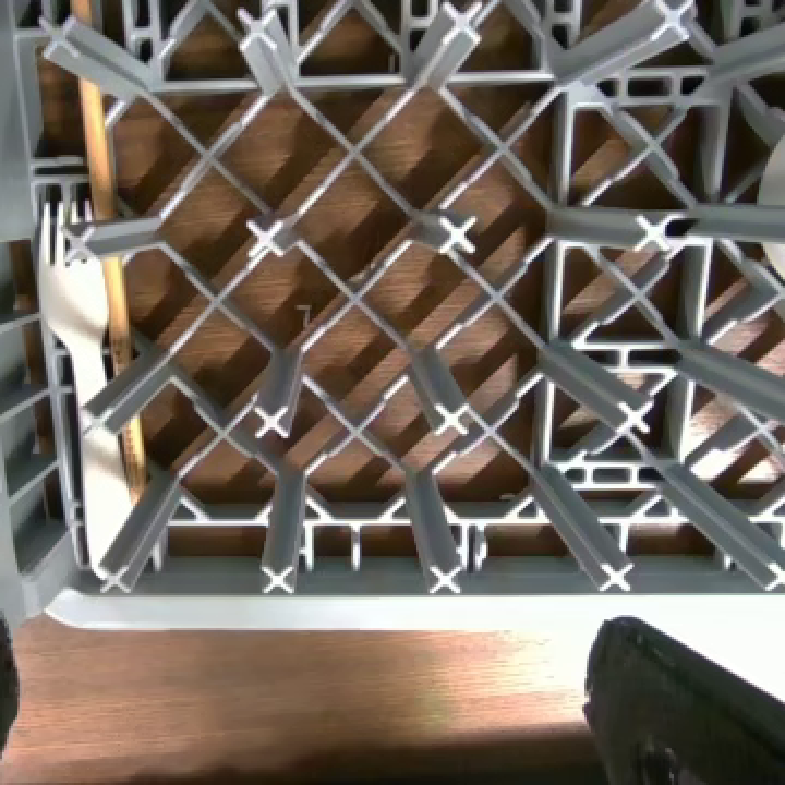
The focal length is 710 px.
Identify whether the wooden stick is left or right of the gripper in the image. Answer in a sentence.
The lateral correction needed for the wooden stick is to the left.

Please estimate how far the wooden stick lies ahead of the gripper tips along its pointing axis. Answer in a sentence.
Depth-wise, along the approach, the wooden stick lies in front of the fingers by 20 cm.

